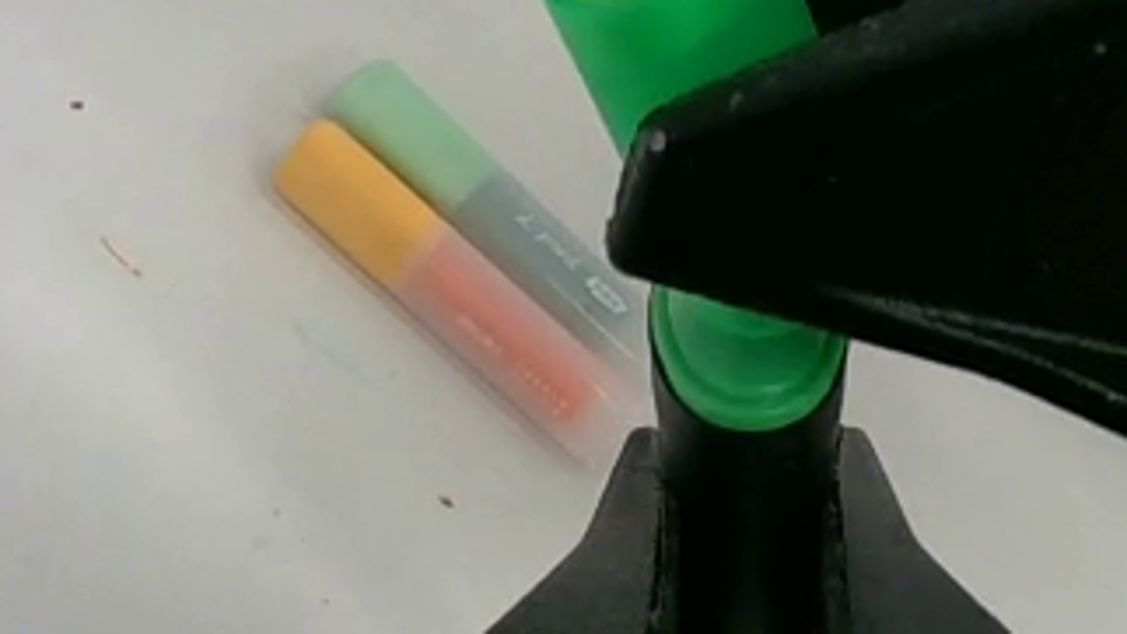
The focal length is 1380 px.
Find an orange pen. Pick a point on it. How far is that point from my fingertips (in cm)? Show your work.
Where the fingertips would meet: at (753, 460), depth ≈ 14.9 cm
Orange pen: at (334, 180), depth ≈ 35.1 cm
Forward = object depth - fingertip depth = 35.1 - 14.9 = 20.2 cm
Right of the fingertips ≈ -11.0 cm
Down from the fingertips ≈ -4.6 cm
Total distance = √(forward² + right² + down²) = √(20.2² + (-11.0)² + (-4.6)²) = 23.5 cm
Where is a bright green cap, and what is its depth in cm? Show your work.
Location: (379, 106)
Edges: (350, 77), (468, 195)
Span in pixels = √((468 - 350)² + (195 - 77)²) = 167 px
Real span ≈ 4.6 cm
Depth = focal length · real span / span in pixels = 1380 · 4.6 / 167 = 38.0 cm
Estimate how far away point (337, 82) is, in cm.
38.6
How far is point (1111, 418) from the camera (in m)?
0.099
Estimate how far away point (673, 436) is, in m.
0.114
